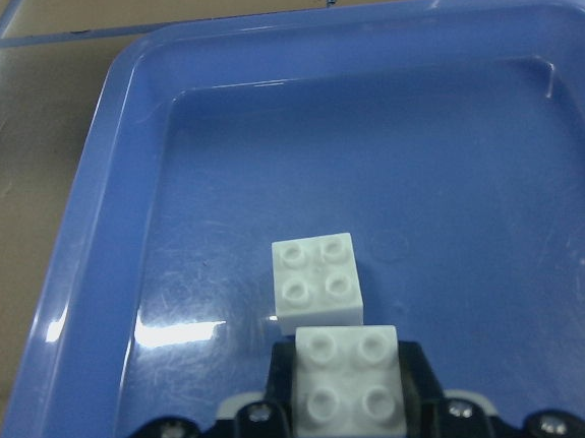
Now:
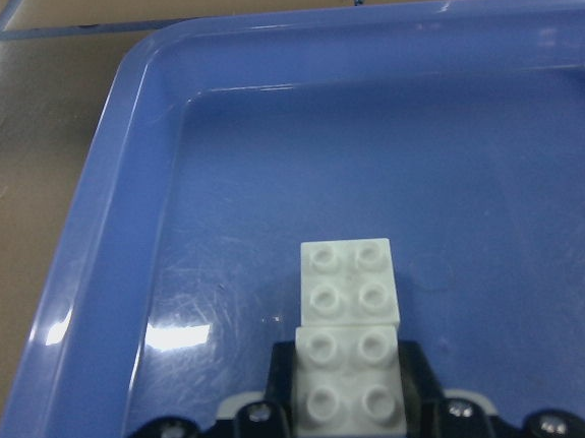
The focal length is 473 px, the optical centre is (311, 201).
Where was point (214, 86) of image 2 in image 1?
[196, 86]
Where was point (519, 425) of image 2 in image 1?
on the gripper
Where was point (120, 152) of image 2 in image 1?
[111, 148]
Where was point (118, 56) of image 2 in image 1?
[108, 60]
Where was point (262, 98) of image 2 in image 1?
[242, 95]
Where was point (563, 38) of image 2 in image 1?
[514, 32]
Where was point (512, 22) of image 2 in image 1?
[466, 19]
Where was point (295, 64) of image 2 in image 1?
[270, 63]
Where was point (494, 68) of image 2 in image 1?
[453, 61]
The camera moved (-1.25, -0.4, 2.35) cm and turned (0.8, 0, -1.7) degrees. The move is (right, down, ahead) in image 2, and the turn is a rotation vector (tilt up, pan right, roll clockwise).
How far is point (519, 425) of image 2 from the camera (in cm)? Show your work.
In image 1: it moves with the camera, so can't triangulate
Estimated depth: about 15.0 cm
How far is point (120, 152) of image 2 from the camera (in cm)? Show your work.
In image 1: (111, 148)
Lens distortion: small
Corrected for the turn = (111, 148) rotated by (-0.8, 0, 1.7) degrees = (113, 149)
Parallax in x = 113 - 120 = -7 px, too small to triangulate
Estimated depth: about 18.8 cm
